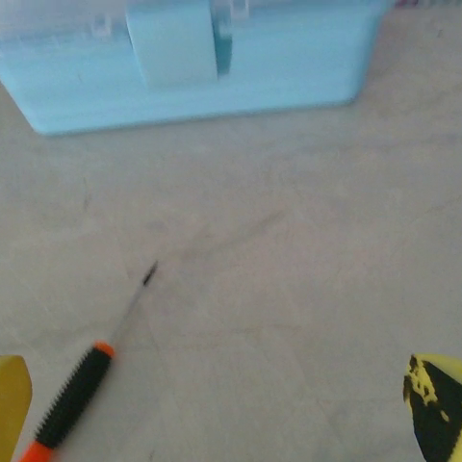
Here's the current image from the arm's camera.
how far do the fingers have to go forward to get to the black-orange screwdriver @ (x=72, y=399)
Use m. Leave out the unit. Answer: 0.047
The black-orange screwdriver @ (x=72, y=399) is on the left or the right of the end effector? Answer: left
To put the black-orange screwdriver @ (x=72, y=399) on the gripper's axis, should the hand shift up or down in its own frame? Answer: down
